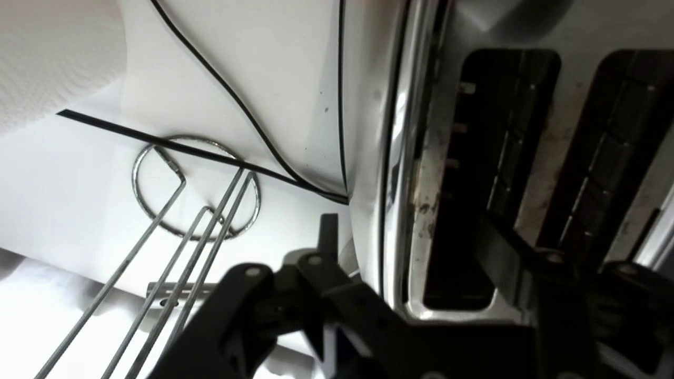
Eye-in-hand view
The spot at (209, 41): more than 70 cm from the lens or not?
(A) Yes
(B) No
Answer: (B)
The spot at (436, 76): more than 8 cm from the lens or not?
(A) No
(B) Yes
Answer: (B)
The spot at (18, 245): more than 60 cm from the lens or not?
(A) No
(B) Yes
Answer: (A)
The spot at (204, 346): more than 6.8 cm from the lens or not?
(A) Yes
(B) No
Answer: (A)
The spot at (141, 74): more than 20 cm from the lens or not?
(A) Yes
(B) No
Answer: (A)
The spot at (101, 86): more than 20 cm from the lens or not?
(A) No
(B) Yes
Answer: (B)
